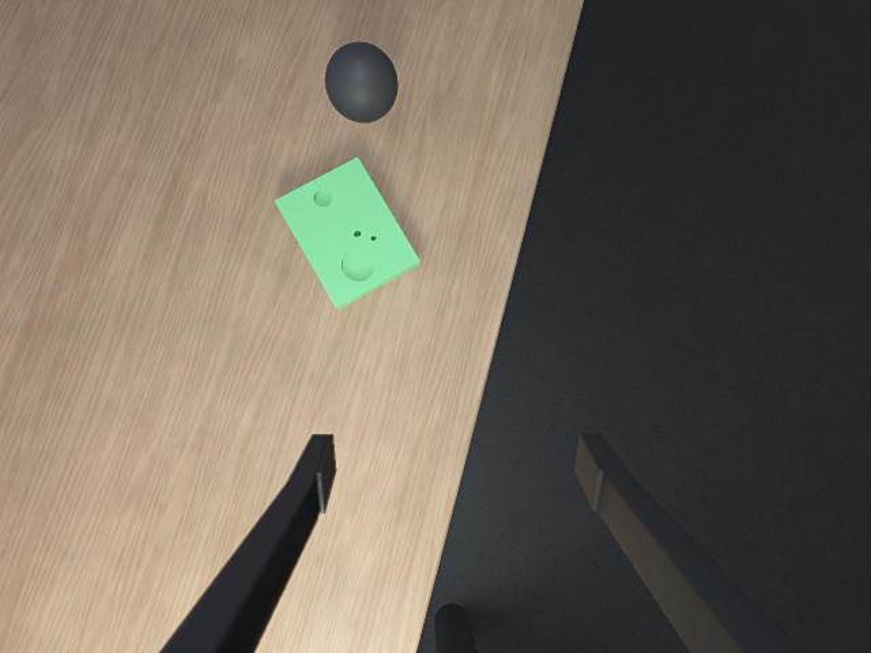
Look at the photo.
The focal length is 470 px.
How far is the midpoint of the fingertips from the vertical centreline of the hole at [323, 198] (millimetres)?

219

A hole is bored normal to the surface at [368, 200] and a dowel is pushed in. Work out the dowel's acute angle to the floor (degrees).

90

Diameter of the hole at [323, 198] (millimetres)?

17

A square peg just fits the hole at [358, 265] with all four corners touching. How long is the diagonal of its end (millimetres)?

31

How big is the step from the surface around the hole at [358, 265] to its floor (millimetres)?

4

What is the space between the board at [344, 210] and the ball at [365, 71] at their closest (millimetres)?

31

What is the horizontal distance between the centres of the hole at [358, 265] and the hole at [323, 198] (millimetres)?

72

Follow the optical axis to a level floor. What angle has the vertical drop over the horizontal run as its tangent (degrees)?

82

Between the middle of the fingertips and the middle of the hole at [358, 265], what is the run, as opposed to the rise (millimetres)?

147

